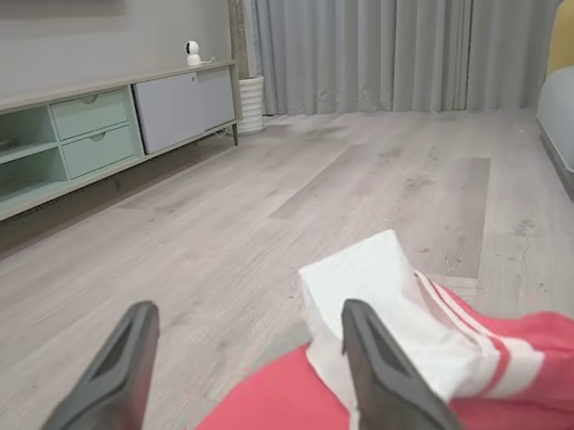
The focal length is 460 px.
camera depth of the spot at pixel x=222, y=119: 9.2 feet
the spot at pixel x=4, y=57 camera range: 6.1 feet
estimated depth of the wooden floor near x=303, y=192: 6.5 feet
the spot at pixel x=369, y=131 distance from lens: 9.9 feet
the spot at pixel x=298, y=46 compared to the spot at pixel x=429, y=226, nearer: The spot at pixel x=429, y=226
